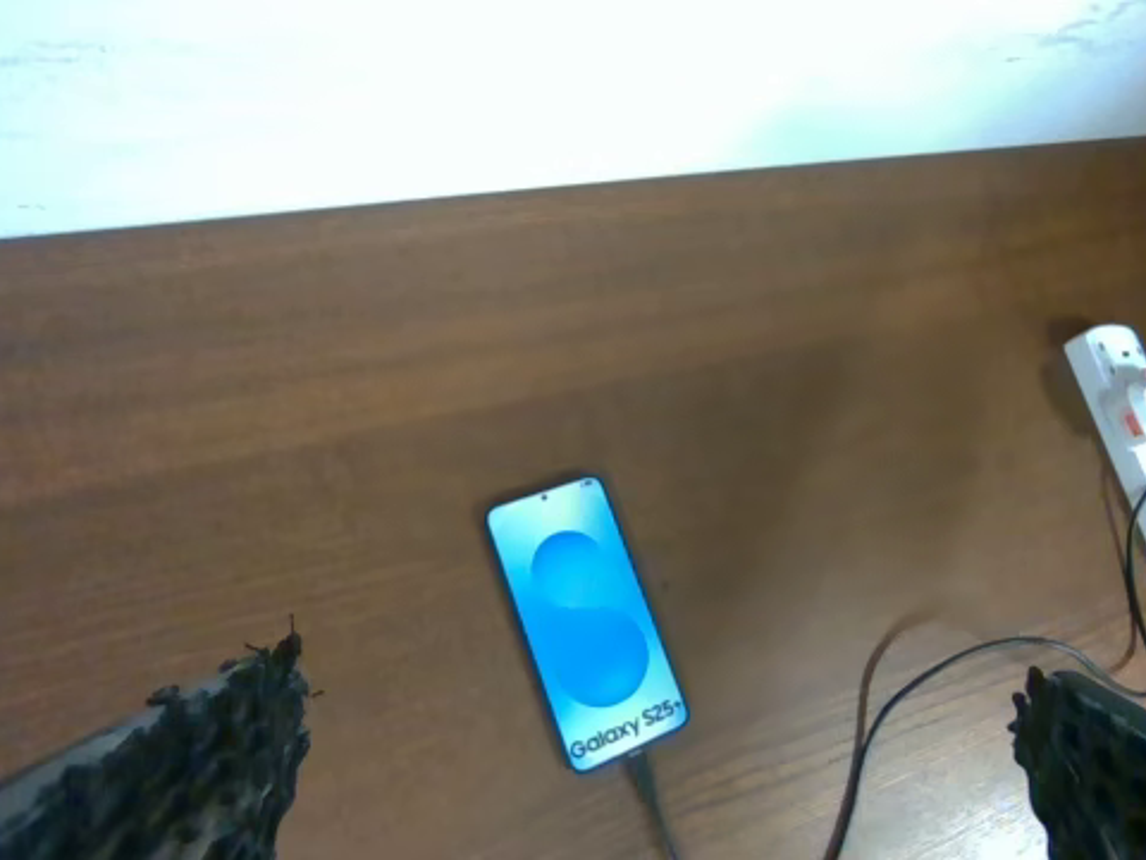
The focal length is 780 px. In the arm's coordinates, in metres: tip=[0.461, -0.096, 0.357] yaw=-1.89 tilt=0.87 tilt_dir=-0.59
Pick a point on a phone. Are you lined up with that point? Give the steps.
Phone: pixel (614, 696)
Where the gripper would land if lowered vertically: (474, 723)
Gap right in the image ≈ 0.076 m
Gap up in the image ≈ 0.016 m
Image right, in the arm's axes = (cos(yaw), sin(yaw)) = (cos(-1.89), sin(-1.89)) = (-0.314, -0.949)
Image up, in the arm's axes = (-sin(yaw), cos(yaw)) = (0.949, -0.314)
Move = gap right × image right + gap up × image up = 0.076 × (-0.314, -0.949) + 0.016 × (0.949, -0.314) = (-0.009, -0.077) m
Target = tip + move = (0.461, -0.096) + (-0.009, -0.077) = (0.452, -0.173) m
Length of the move = √((-0.009)² + (-0.077)²) = 0.078 m
Lined up (within 0.02 m)? 0.078 ≥ 0.02, so no
